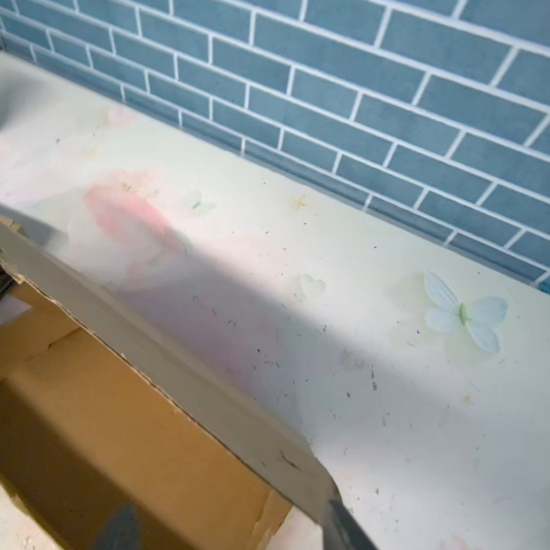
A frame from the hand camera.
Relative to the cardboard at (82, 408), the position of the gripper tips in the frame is lower.
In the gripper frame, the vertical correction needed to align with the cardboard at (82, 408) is 15.7 cm down.
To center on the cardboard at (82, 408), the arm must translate left.
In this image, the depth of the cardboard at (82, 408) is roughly 36.8 cm.
